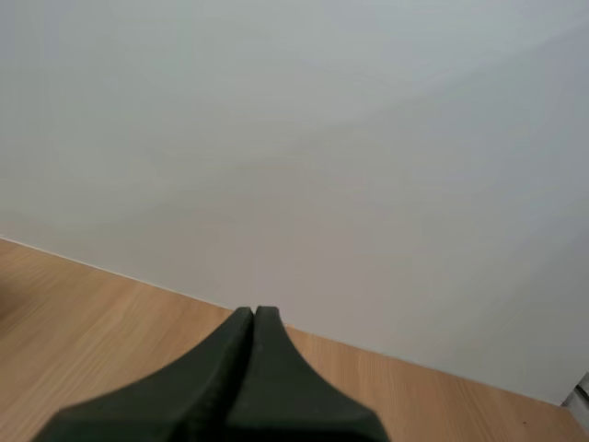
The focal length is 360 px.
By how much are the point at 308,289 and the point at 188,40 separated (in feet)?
1.140

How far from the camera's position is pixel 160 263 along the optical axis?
20.69 inches

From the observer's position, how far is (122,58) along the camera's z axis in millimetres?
413

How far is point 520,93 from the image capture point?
0.378 meters

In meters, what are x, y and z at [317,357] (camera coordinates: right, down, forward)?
(0.028, 0.183, 0.490)

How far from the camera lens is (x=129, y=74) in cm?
42.0

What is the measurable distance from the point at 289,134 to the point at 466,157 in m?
0.208

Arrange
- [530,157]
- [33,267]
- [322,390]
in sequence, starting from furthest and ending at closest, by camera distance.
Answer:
[33,267]
[530,157]
[322,390]

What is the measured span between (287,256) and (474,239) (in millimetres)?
242

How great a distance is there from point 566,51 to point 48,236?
698 mm

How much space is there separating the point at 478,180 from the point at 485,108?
0.270 ft

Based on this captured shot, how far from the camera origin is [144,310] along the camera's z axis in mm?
485

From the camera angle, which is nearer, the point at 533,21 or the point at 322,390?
the point at 322,390

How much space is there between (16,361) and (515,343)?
61.8cm

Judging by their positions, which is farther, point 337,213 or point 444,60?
point 337,213

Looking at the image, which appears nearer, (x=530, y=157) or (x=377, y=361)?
(x=530, y=157)

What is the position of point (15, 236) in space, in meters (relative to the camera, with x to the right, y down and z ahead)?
(-0.430, 0.018, 0.539)

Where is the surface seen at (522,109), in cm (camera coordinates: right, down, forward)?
(24.5, -12.5, 38.3)

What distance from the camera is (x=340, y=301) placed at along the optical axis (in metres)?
0.508

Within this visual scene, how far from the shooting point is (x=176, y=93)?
423mm

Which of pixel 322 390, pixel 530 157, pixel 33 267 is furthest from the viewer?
pixel 33 267

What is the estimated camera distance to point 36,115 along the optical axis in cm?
45.7

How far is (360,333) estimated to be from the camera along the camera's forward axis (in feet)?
1.722
